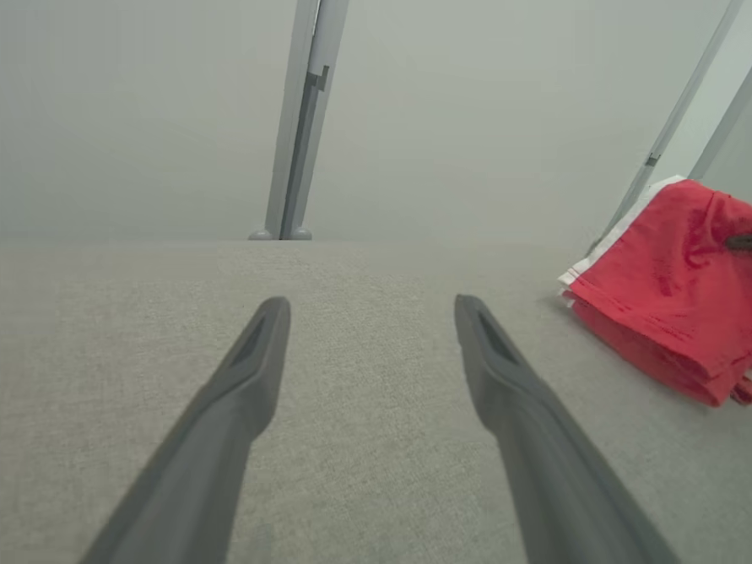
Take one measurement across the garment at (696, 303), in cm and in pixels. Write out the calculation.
True span ≈ 16.0 cm
Edge pixels: (661, 383), (742, 201)
Span in pixels = sqrt((742 - 661)^2 + (383 - 201)^2) = 199 px
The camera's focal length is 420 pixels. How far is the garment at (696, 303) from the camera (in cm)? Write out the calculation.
Depth = focal length * true span / span in pixels = 420 * 16.0 / 199 = 33.8 cm
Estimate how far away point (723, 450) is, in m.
0.28
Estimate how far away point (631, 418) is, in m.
0.28
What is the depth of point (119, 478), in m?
0.16
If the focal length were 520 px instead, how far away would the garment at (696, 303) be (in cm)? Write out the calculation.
Depth = focal length * true span / span in pixels = 520 * 16.0 / 199 = 41.8 cm
